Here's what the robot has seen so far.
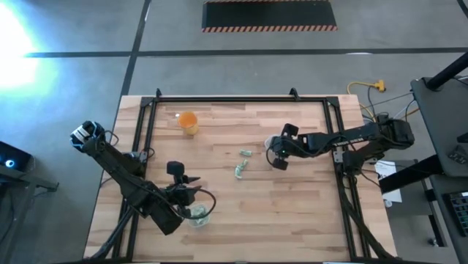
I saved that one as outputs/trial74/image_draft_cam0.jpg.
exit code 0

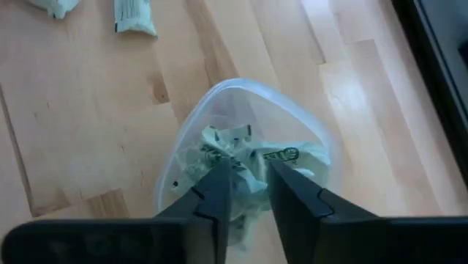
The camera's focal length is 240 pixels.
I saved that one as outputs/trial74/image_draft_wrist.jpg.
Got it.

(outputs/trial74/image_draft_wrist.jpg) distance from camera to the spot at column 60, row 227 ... 3.4 centimetres
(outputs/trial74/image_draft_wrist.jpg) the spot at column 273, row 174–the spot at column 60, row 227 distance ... 7.7 centimetres
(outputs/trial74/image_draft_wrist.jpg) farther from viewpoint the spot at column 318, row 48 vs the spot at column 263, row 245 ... the spot at column 318, row 48
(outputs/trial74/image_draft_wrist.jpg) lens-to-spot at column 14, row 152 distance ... 12.6 centimetres
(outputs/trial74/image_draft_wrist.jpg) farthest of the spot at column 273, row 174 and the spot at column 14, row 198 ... the spot at column 14, row 198
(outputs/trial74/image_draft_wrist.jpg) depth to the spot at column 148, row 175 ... 14.6 centimetres
